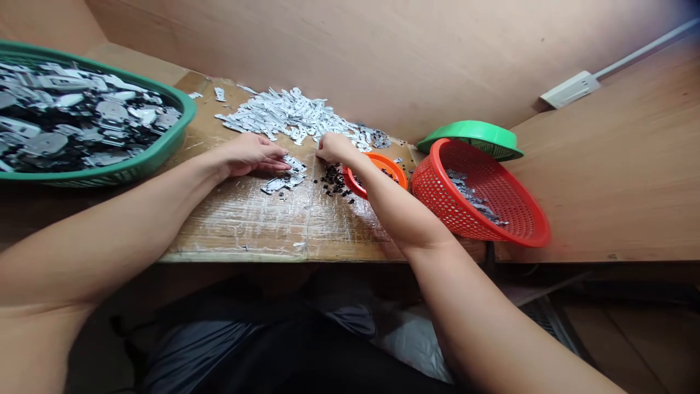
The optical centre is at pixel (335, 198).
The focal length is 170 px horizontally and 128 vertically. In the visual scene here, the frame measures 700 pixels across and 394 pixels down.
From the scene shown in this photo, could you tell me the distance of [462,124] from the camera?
19.61 inches

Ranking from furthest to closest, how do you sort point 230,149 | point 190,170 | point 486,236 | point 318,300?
point 318,300, point 486,236, point 230,149, point 190,170

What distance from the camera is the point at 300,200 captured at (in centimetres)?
36.7

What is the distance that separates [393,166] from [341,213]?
26.8 cm

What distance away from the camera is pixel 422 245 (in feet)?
0.92

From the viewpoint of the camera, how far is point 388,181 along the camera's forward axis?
12.69 inches

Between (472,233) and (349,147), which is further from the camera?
(472,233)

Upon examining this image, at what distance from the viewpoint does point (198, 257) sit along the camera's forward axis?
10.07 inches

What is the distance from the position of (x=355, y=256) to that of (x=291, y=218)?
0.523ft

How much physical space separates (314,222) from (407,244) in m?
0.18

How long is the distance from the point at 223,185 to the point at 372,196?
0.915 feet

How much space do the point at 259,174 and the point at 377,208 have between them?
25.5cm

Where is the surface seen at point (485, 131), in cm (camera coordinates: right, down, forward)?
(41.7, -24.8, 48.6)

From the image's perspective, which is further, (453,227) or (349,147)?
(453,227)

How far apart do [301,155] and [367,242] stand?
0.31 meters

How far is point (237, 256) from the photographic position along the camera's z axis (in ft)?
0.90

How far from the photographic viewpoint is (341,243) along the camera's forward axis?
0.35 metres

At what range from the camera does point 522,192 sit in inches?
22.08

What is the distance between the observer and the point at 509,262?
21.59 inches

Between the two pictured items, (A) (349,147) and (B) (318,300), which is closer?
(A) (349,147)

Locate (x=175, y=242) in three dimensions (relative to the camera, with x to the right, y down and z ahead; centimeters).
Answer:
(-23.3, 8.2, 25.4)

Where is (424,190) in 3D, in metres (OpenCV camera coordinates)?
(0.226, -0.030, 0.446)

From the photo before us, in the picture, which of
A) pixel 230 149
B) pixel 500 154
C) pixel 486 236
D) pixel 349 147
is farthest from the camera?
pixel 500 154
